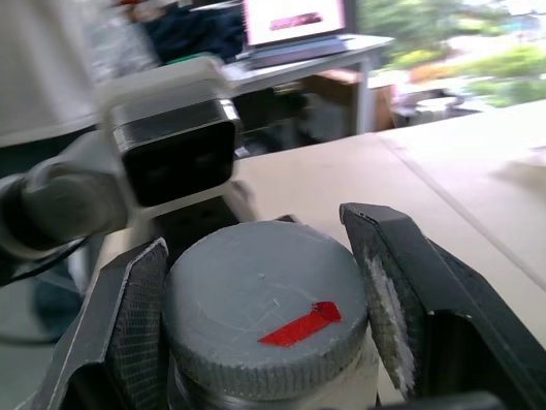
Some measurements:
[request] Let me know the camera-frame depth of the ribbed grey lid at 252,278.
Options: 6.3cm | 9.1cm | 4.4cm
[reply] 9.1cm
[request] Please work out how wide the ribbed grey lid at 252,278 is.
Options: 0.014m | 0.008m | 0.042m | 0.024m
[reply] 0.042m
